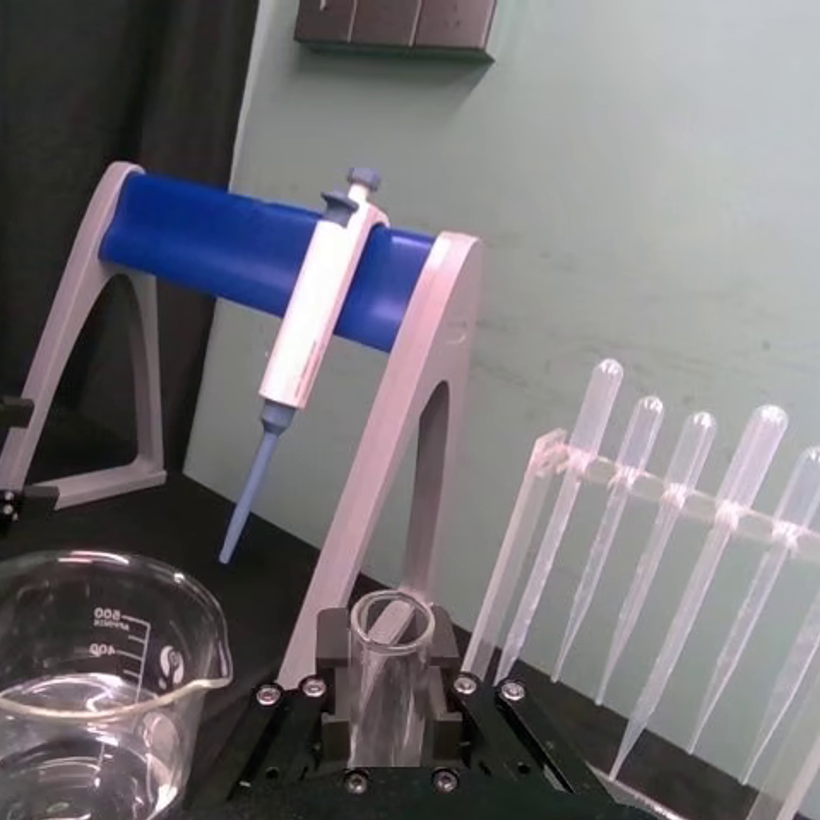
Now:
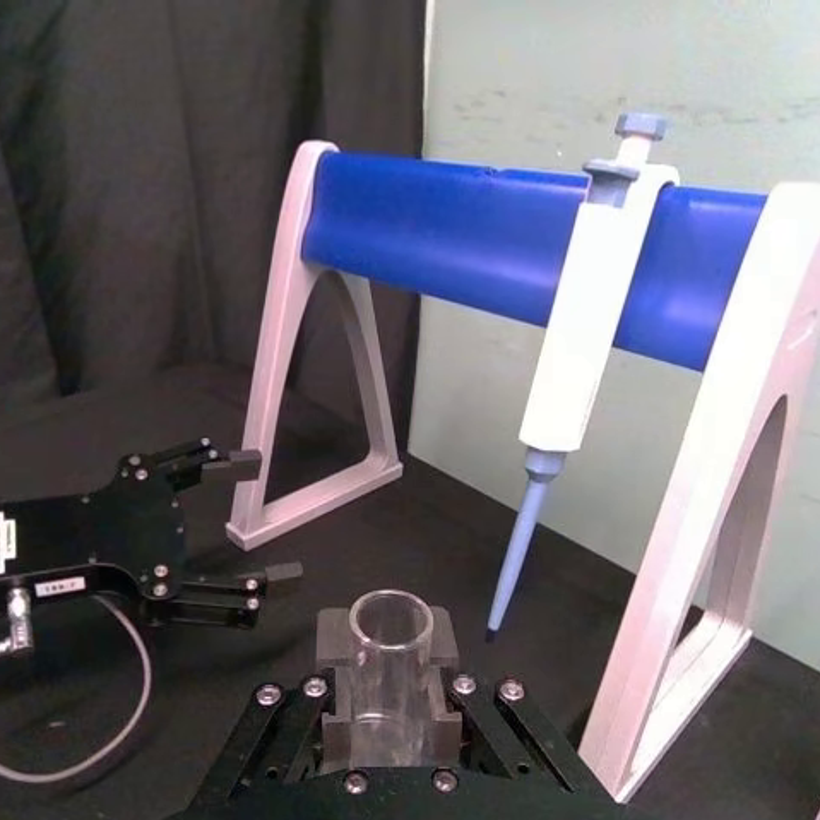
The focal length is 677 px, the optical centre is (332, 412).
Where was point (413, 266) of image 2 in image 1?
[193, 268]
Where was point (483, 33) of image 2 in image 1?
[284, 136]
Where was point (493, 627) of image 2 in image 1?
[223, 561]
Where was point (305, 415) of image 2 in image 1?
[78, 428]
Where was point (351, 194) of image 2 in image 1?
[150, 207]
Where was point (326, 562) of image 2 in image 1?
[79, 540]
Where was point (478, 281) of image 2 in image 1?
[243, 283]
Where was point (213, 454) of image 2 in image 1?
out of view
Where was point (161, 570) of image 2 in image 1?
out of view
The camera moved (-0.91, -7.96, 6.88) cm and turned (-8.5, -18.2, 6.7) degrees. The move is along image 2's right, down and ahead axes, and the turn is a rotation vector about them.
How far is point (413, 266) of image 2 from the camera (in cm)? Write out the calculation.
Match in image 1: (193, 268)
Lens distortion: small
Without the rotation = (193, 268) rotated by (8.5, 18.2, -6.7) degrees = (387, 167)
Parallax in y = 167 - 266 = -99 px
Pixels from centre = 167 - 412 = -245 px
Depth = (focal length * move down - pixels from centre * move ahead) / parallax = (677 * (-7.96) - (-245) * 6.88) / (-99) = (-5388.92 - (-1685.6)) / (-99) = -3703.32 / (-99) = 37.4 cm
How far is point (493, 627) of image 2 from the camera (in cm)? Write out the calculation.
Match in image 1: (223, 561)
Lens distortion: small
Without the rotation = (223, 561) rotated by (8.5, 18.2, -6.7) degrees = (452, 457)
Parallax in y = 457 - 627 = -170 px
Pixels from centre = 457 - 412 = 45 px
Depth = (focal length * move down - pixels from centre * move ahead) / parallax = (677 * (-7.96) - 45 * 6.88) / (-170) = (-5388.92 - 309.6) / (-170) = -5698.52 / (-170) = 33.5 cm
